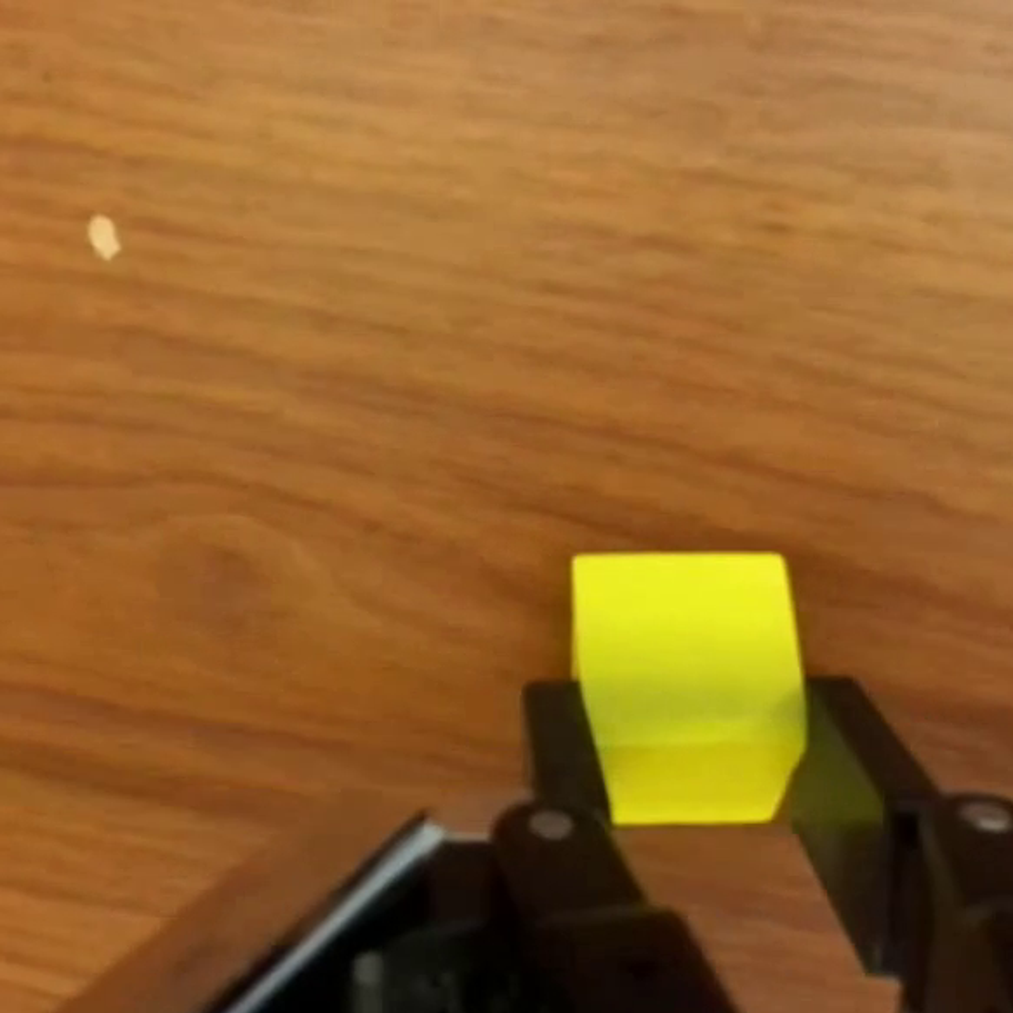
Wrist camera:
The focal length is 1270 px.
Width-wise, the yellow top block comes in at 28 mm.
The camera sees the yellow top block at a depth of 165 mm.
